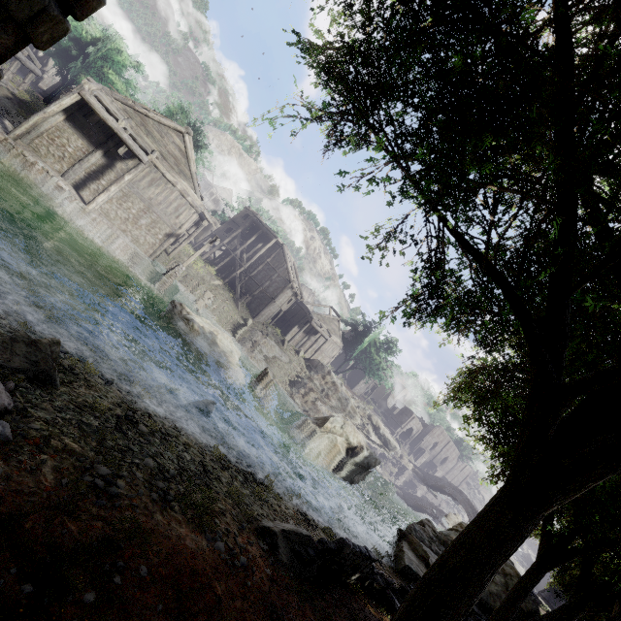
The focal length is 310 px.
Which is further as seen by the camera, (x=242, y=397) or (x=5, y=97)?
(x=5, y=97)

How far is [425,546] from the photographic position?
50.5 ft

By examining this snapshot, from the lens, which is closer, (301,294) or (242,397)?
(242,397)

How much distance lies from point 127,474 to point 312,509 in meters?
9.13

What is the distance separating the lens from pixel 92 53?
3219 cm

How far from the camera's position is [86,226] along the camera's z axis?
1972cm

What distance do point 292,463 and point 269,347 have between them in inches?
727

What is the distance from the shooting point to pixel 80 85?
84.8 ft

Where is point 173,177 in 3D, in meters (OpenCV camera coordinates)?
(-10.29, -10.00, 23.28)

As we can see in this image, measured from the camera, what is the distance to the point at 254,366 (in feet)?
92.9

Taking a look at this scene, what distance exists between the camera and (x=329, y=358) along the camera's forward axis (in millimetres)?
50812

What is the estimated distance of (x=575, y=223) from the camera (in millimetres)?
2469

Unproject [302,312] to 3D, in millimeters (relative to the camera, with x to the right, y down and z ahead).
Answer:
(-1256, 369, 47281)

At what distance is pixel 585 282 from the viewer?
2.54 metres

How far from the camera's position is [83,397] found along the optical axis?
21.0ft

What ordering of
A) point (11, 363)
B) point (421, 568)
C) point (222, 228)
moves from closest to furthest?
1. point (11, 363)
2. point (421, 568)
3. point (222, 228)

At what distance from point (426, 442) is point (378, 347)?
3155 cm

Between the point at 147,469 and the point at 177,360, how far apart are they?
1056cm

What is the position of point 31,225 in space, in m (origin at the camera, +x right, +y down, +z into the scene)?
(-12.95, -3.94, 14.41)

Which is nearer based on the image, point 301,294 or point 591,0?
point 591,0

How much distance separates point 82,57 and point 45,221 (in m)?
31.2

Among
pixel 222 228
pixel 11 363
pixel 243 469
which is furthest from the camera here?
pixel 222 228

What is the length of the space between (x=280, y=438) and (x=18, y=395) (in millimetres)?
16267
